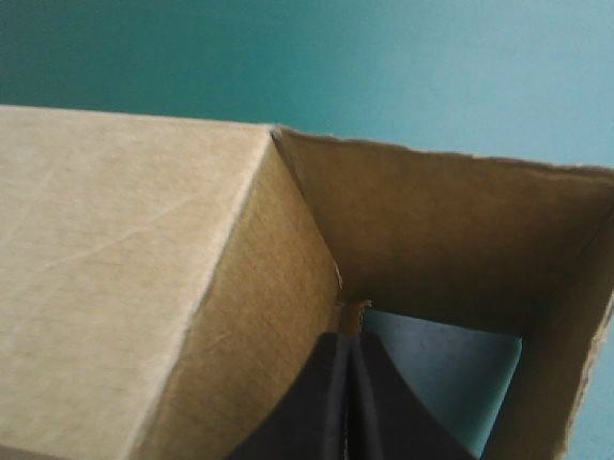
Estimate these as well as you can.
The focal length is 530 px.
From the fingertips, the distance to the box @ 182,254 comes to 5.5 centimeters.
